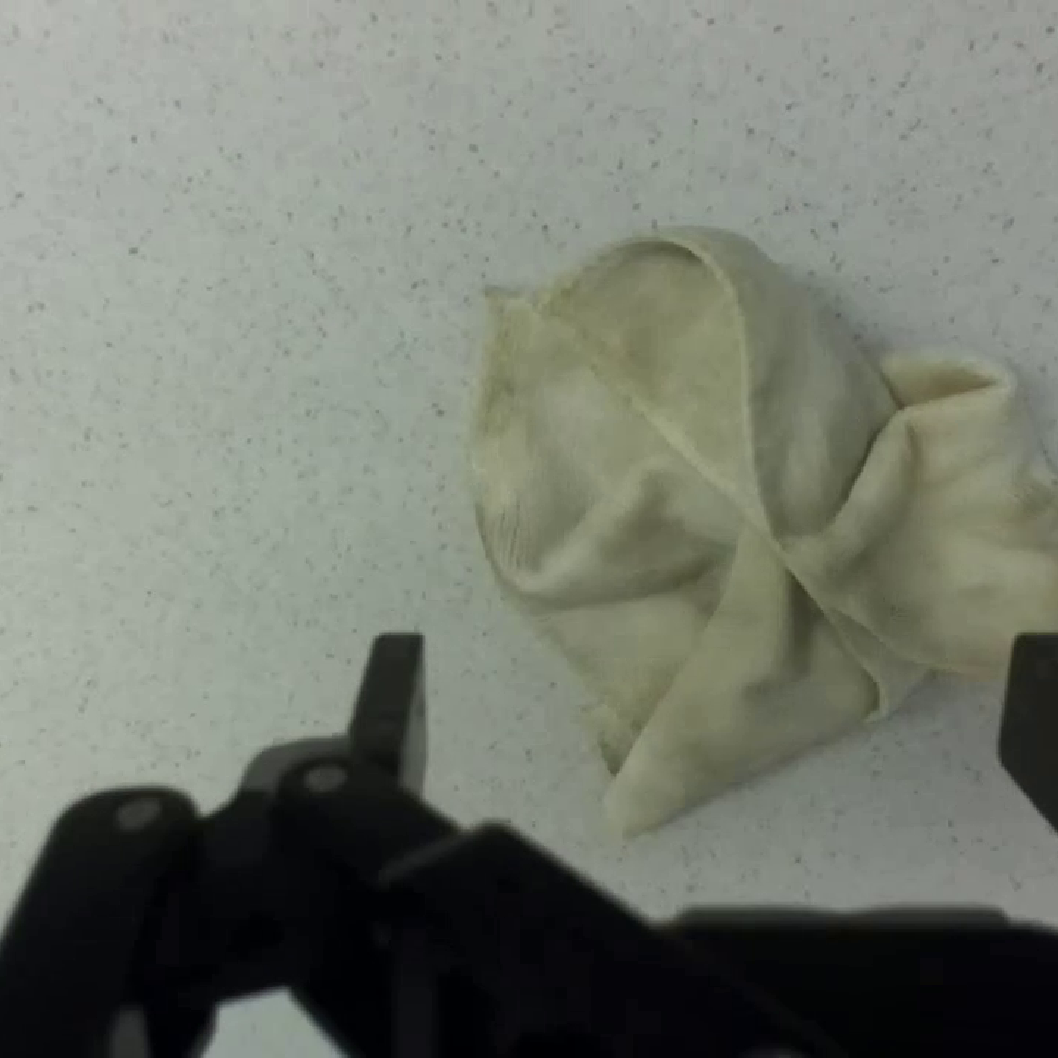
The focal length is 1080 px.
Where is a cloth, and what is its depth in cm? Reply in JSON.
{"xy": [781, 523], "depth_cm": 27.4}
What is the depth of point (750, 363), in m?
0.27
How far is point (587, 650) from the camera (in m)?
0.34
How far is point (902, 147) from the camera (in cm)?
30.0
